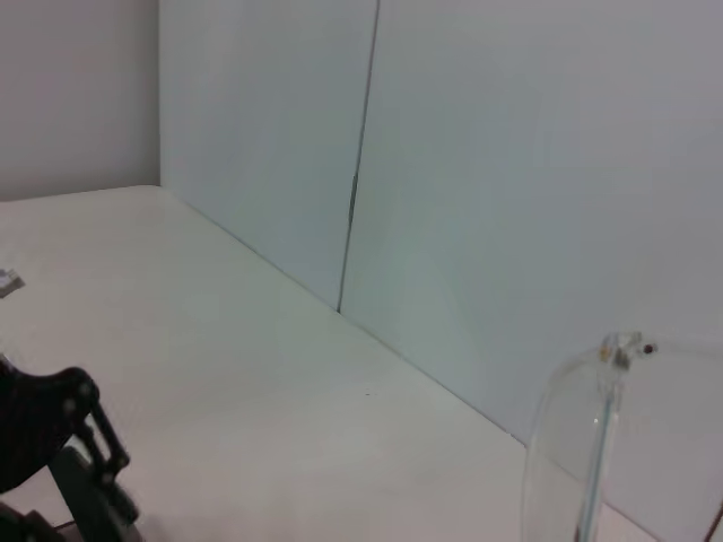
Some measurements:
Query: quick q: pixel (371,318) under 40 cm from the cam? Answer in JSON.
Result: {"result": false}
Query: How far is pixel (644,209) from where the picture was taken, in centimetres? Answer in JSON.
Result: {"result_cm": 45.7}
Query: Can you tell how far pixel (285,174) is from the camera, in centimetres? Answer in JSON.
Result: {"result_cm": 74.1}
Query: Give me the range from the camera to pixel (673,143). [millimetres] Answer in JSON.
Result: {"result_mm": 435}
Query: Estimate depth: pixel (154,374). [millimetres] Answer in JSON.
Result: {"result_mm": 584}
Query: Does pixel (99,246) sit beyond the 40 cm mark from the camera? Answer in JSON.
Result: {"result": true}
